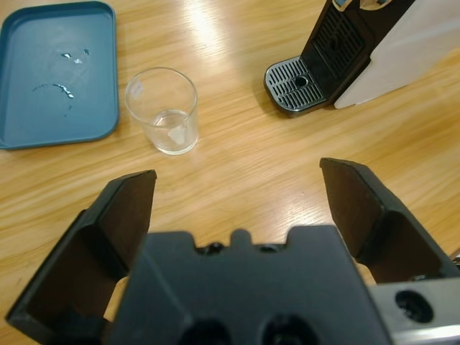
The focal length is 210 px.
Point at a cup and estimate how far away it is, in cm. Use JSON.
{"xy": [160, 96], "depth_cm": 28.0}
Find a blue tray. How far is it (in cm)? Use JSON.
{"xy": [60, 86], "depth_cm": 29.4}
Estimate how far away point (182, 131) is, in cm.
24.0
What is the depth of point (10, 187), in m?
0.257
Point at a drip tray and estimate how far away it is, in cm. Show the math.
Location: (292, 89)
Endpoints: (277, 63), (306, 110)
Size in pixels = √((306 - 277)² + (110 - 63)²) = 55 px
Physical size ≈ 8.3 cm
Depth = focal length · physical size / size in pixels = 210 · 8.3 / 55 = 31.7 cm
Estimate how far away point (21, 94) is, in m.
0.284
